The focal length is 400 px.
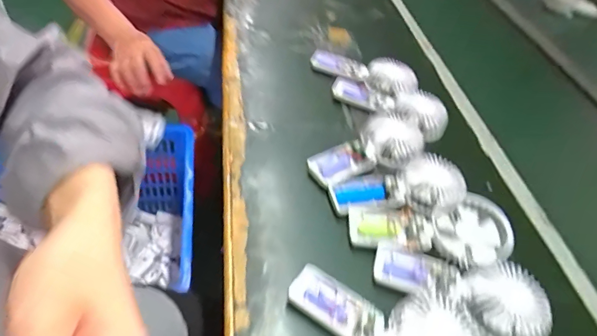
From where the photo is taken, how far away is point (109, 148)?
293mm

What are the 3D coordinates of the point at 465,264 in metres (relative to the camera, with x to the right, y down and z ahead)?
(0.193, 0.112, 0.457)

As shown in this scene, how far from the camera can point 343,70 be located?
27.71 inches

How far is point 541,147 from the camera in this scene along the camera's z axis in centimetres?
137.3

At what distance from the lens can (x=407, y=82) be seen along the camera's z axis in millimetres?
678

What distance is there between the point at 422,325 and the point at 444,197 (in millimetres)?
180

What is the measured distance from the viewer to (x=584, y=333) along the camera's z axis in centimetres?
43.9

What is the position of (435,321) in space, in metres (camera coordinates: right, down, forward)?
(0.134, 0.150, 0.388)

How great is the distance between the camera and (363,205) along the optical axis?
0.50 metres

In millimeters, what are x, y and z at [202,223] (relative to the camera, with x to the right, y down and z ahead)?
(-301, 174, 1241)

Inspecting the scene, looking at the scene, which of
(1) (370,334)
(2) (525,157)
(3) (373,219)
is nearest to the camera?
(1) (370,334)

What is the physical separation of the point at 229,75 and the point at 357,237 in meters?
0.35

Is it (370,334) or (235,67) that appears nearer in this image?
(370,334)

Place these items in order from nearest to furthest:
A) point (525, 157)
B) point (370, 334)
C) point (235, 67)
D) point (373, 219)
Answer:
point (370, 334) → point (373, 219) → point (235, 67) → point (525, 157)

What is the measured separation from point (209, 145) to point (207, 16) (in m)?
0.41

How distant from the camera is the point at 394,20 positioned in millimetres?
858

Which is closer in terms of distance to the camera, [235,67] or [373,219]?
[373,219]

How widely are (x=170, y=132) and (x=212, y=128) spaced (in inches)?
10.44

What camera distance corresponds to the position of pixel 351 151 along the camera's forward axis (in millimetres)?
558

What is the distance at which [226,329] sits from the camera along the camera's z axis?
38.5 cm

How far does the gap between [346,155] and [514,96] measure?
1.08 metres

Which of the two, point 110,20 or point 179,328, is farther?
point 110,20

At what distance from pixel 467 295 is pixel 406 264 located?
2.73 inches
